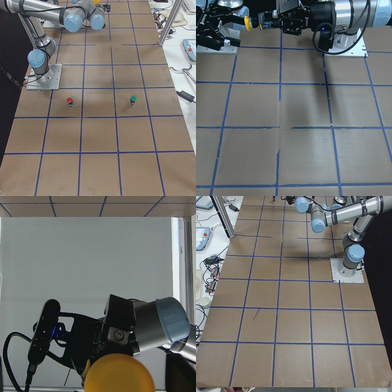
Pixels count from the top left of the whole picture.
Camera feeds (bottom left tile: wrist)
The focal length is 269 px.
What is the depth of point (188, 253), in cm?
141.6
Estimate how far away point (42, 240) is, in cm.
261.4
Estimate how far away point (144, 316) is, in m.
0.446
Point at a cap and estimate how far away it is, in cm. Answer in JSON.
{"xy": [119, 378], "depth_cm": 18.2}
